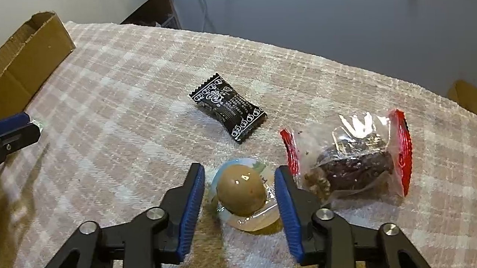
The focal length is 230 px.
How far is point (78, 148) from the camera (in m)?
0.16
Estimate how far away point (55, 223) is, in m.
0.12
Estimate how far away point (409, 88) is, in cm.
15.4
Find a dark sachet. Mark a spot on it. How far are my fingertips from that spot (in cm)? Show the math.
Where the fingertips would meet: pixel (238, 175), depth ≈ 12.9 cm
Dark sachet: pixel (215, 95), depth ≈ 16.1 cm
Ahead = object depth − fingertip depth = 16.1 − 12.9 = 3.2 cm
Right of the fingertips ≈ -1.6 cm
Down from the fingertips ≈ -4.9 cm
Straight-line distance = √(ahead² + right² + down²) = √(3.2² + (-1.6)² + (-4.9)²) = 6.1 cm
